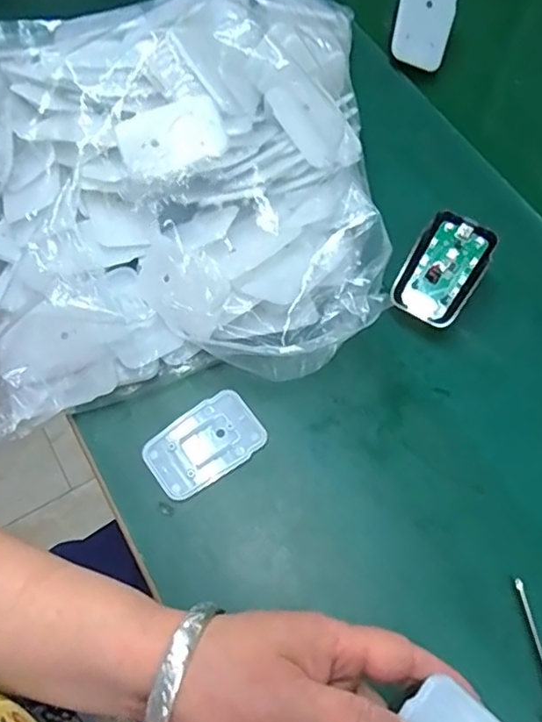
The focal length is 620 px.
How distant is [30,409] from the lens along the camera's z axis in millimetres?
363

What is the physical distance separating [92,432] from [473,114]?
3.161ft

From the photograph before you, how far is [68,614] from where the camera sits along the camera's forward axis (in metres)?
0.249

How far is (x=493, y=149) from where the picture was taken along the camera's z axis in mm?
1136

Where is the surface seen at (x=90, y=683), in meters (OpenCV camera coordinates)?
(-0.075, 0.134, 0.249)

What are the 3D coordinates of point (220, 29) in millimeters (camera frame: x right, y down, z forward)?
(-34, -221, 415)

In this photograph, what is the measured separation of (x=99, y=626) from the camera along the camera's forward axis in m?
0.246

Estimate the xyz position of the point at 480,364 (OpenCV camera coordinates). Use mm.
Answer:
(132, 2, 393)

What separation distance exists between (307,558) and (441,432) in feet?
0.366

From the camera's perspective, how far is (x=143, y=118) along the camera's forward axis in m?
0.397

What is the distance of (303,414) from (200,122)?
0.655 ft

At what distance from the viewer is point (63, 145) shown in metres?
0.414

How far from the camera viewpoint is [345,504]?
36.1 centimetres

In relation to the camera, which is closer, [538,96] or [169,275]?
[169,275]

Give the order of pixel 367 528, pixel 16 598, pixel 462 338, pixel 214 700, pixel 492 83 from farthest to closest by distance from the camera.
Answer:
pixel 492 83 → pixel 462 338 → pixel 367 528 → pixel 16 598 → pixel 214 700

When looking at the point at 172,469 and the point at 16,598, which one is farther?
the point at 172,469

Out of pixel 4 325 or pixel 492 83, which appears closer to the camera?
pixel 4 325

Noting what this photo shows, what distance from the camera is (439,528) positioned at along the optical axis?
35.5 centimetres

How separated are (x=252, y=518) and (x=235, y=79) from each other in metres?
0.293

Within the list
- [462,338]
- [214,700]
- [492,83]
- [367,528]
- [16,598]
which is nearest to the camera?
[214,700]

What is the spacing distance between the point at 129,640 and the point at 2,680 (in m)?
0.075

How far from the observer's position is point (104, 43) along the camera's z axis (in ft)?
1.432

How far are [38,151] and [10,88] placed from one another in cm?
5.5
